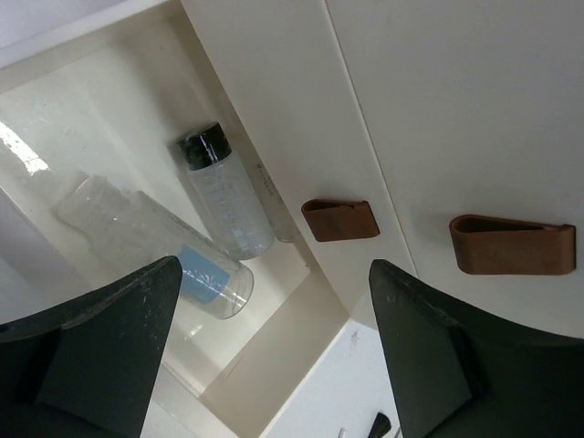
**Question:** Which has fewer pixel columns between it and the image's right edge: the black cap at pixel (206, 146) or the brown handle?
**Answer:** the brown handle

**Question:** Which way should the gripper move sideways to back away from the black cap at pixel (206, 146), left or right, from the camera's view?
**Answer:** right

**Question:** With a gradient filter shading the upper part of the frame, which of the black cap at pixel (206, 146) or the brown handle receives heavier shading?
**Answer:** the black cap

